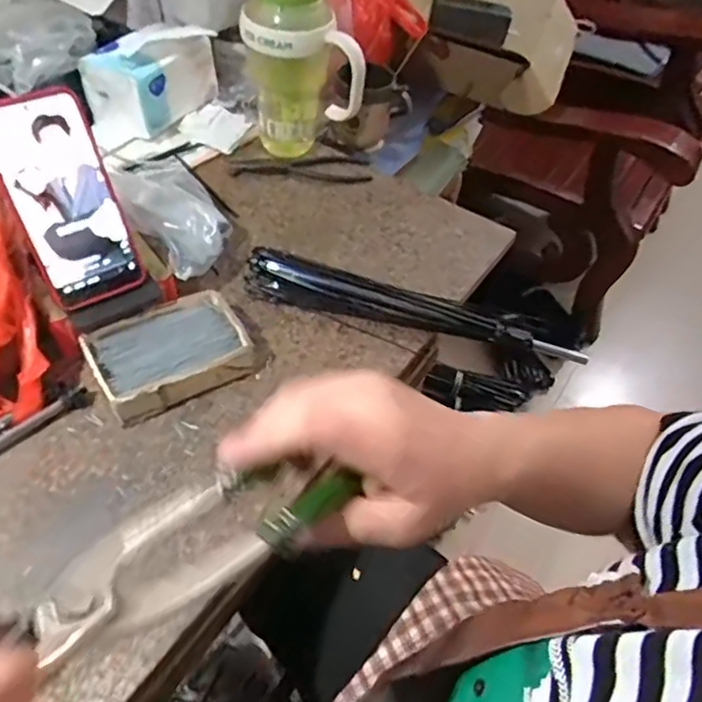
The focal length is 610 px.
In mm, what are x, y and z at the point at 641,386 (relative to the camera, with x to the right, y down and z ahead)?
(934, 115, 1956)

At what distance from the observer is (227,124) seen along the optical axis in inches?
31.72

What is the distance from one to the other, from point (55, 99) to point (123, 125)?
0.986 ft

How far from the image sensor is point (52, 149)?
1.581ft

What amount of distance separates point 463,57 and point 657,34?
916 millimetres

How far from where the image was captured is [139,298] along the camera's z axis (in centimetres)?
54.9

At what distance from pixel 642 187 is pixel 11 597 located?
1.440 m

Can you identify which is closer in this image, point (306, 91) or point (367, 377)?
point (367, 377)

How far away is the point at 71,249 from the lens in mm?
505

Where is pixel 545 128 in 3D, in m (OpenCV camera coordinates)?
(0.429, -0.490, 1.344)

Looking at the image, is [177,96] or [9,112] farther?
[177,96]

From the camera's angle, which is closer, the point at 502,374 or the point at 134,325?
the point at 134,325

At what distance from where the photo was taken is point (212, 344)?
566 millimetres

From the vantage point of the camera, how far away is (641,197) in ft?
4.735

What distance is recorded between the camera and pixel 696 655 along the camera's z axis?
0.736 feet

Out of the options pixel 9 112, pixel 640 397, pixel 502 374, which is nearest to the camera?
pixel 9 112

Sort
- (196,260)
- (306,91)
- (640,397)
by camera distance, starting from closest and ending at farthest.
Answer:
1. (196,260)
2. (306,91)
3. (640,397)

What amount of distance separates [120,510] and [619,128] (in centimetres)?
123.5

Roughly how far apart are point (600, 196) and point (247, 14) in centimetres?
105.6

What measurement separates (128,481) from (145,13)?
2.181ft

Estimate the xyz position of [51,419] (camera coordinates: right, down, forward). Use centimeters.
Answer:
(-25.4, 5.8, 51.7)

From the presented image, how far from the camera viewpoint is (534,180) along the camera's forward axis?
1.579m

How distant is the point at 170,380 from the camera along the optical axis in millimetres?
513
